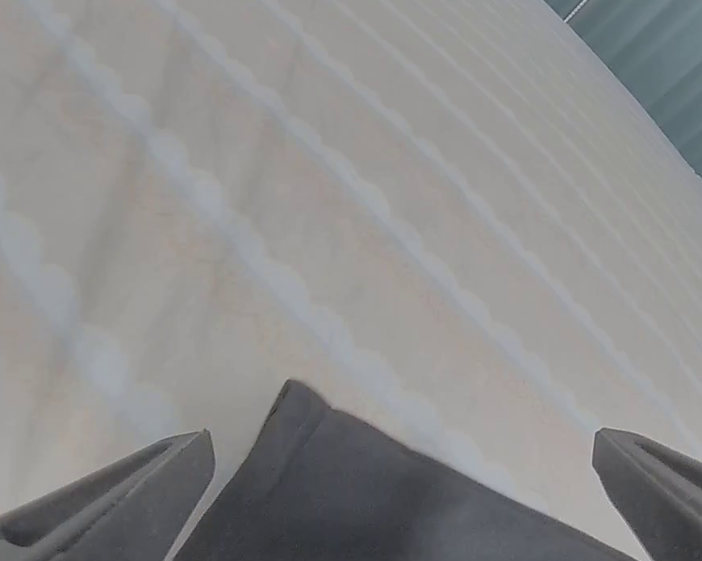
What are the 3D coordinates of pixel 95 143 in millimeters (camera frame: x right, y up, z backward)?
(-118, 60, -171)

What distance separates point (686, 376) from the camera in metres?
0.33

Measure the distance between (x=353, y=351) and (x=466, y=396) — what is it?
0.218 feet

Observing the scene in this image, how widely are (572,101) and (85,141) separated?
0.60m

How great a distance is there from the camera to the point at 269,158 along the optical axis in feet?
0.71

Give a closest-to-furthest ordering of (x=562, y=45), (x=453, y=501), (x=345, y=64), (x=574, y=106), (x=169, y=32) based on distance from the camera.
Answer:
1. (x=453, y=501)
2. (x=169, y=32)
3. (x=345, y=64)
4. (x=574, y=106)
5. (x=562, y=45)

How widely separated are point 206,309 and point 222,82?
138 millimetres

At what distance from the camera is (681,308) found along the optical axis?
39.2 cm

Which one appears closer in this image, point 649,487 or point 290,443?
point 649,487

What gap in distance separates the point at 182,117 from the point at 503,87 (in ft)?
1.16

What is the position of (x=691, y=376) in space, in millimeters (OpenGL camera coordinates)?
(338, -106, -337)

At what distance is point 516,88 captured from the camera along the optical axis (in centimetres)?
42.9

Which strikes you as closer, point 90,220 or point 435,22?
point 90,220

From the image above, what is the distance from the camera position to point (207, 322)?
0.545ft

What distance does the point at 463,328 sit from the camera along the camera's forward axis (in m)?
0.23

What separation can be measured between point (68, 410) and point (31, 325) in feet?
0.11

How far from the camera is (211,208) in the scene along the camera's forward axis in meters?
0.19

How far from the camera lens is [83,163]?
0.541 feet

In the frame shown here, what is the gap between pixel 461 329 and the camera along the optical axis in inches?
8.91

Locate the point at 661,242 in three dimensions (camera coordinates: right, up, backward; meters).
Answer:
(0.396, 0.043, -0.447)

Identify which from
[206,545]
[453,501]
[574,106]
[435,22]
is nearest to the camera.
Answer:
[206,545]

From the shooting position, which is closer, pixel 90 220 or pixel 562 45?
pixel 90 220

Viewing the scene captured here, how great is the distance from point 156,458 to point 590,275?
34.0cm
